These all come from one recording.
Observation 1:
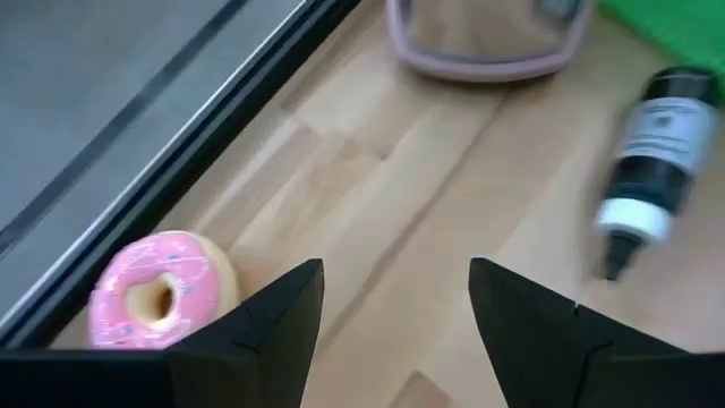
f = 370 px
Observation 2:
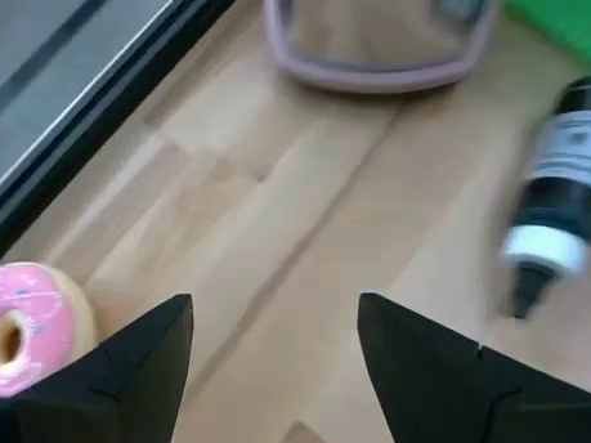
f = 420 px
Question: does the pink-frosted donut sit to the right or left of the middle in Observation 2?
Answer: left

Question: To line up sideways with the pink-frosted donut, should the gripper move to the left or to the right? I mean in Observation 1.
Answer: left

